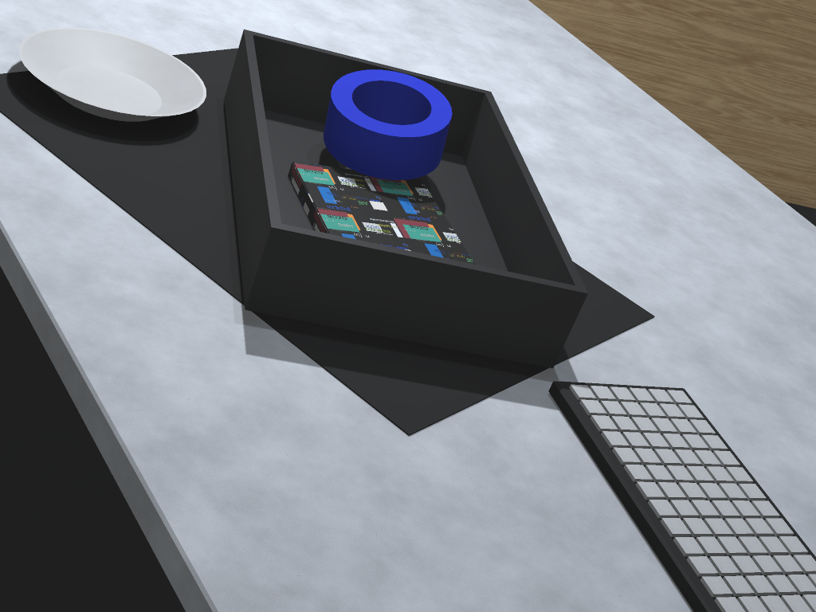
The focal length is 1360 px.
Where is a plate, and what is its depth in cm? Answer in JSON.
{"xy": [111, 74], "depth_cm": 130.4}
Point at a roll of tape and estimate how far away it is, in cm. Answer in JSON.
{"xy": [383, 140], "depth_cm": 123.8}
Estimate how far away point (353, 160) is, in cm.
126.0
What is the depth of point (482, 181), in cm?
134.1
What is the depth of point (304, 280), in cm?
103.4
